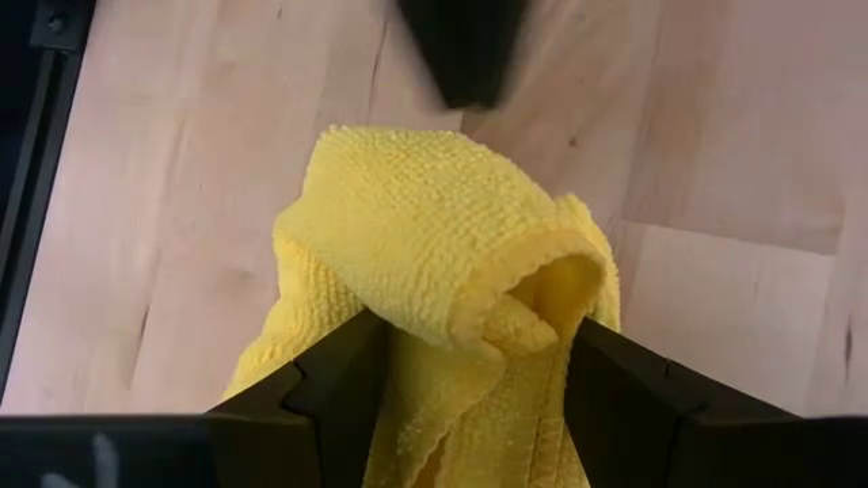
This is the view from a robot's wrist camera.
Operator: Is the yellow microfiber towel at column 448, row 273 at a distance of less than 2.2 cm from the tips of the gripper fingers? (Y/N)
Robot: N
